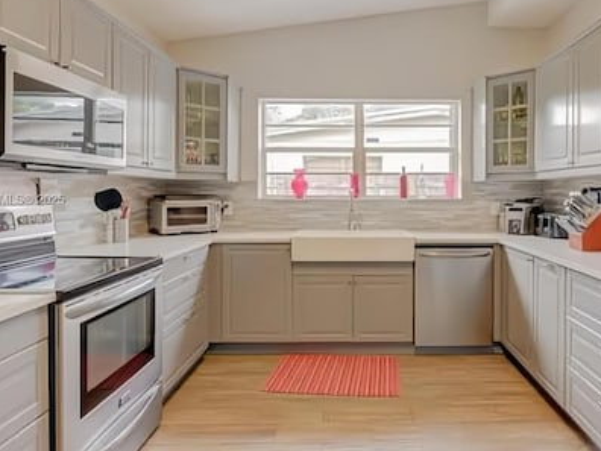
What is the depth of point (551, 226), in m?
3.85
